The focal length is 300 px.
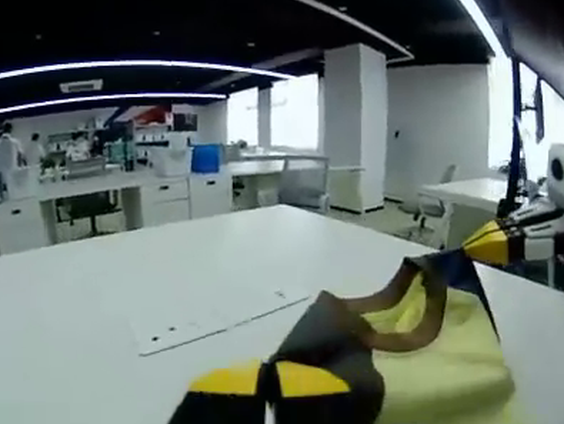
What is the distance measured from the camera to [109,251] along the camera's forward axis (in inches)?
27.25

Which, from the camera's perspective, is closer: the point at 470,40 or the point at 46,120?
the point at 470,40

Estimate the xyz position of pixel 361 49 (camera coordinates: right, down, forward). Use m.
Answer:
(1.249, -2.516, 4.053)

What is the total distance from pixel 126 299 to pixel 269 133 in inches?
243.73

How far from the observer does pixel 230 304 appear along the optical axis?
482 millimetres

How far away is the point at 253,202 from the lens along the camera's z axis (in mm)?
2839

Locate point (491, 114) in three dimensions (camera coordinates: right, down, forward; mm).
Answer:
(3308, -1590, 3729)

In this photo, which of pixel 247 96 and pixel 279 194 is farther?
pixel 247 96

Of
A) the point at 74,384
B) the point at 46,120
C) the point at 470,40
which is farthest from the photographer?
the point at 46,120

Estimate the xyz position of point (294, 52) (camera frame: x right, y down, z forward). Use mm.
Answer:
(259, -2840, 4817)

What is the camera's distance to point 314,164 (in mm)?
3014

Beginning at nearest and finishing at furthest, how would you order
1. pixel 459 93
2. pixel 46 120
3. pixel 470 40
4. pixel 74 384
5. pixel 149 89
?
pixel 74 384 < pixel 470 40 < pixel 459 93 < pixel 46 120 < pixel 149 89

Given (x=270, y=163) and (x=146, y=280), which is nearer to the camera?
(x=146, y=280)

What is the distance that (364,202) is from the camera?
4.498 m

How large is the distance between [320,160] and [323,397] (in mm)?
2902

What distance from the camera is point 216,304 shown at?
0.481m

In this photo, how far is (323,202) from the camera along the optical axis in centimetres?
251.0

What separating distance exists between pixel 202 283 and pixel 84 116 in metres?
6.551

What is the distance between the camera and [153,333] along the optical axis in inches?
15.18

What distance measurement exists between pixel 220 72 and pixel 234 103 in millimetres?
835

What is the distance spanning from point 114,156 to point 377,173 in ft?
15.294

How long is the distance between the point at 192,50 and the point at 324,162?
335.1cm

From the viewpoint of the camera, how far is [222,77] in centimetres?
617.3
